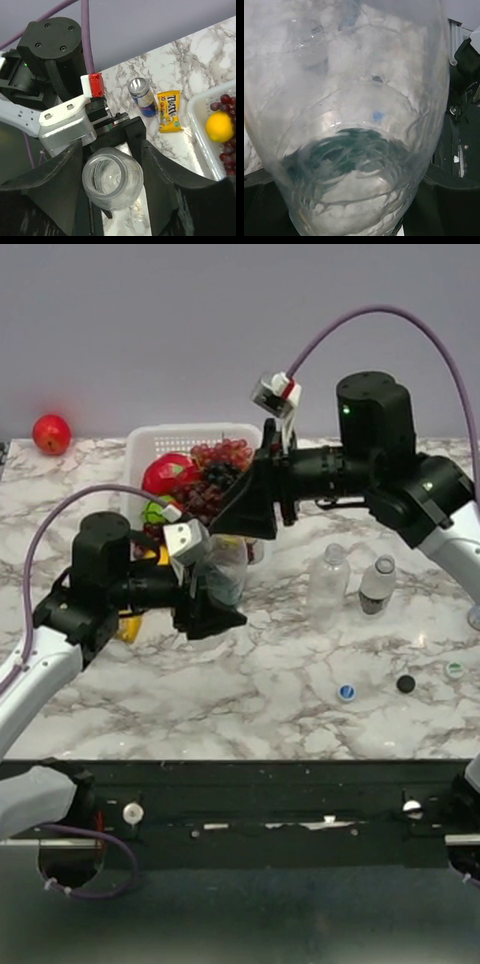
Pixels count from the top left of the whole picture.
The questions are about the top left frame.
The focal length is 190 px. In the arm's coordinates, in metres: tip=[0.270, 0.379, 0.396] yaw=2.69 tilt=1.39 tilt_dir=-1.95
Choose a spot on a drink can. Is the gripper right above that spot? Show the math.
Drink can: at (142, 96)
Where the gripper would land: (169, 198)
Gap right in the picture ≈ -0.024 m
Gap up in the picture ≈ 0.223 m
Picture right, in the arm's axes = (cos(yaw), sin(yaw)) = (cos(2.69), sin(2.69)) = (-0.900, 0.436)
Picture up, in the arm's axes = (-sin(yaw), cos(yaw)) = (-0.436, -0.900)
Move = gap right * picture right + gap up * picture up = -0.024 * (-0.900, 0.436) + 0.223 * (-0.436, -0.900) = (-0.076, -0.211) m
Target = tip + move = (0.270, 0.379) + (-0.076, -0.211) = (0.194, 0.168) m
Length of the move = sqrt((-0.076)^2 + (-0.211)^2) = 0.224 m
Lined up (within 0.02 m)? 0.224 >= 0.02, so no
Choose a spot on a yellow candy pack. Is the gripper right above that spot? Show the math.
Yellow candy pack: at (169, 111)
Where the gripper would land: (169, 198)
Gap right in the picture ≈ 0.030 m
Gap up in the picture ≈ 0.225 m
Picture right, in the arm's axes = (cos(yaw), sin(yaw)) = (cos(2.69), sin(2.69)) = (-0.900, 0.436)
Picture up, in the arm's axes = (-sin(yaw), cos(yaw)) = (-0.436, -0.900)
Move = gap right * picture right + gap up * picture up = 0.030 * (-0.900, 0.436) + 0.225 * (-0.436, -0.900) = (-0.125, -0.189) m
Target = tip + move = (0.270, 0.379) + (-0.125, -0.189) = (0.145, 0.190) m
Length of the move = sqrt((-0.125)^2 + (-0.189)^2) = 0.227 m
Lined up (within 0.02 m)? 0.227 >= 0.02, so no
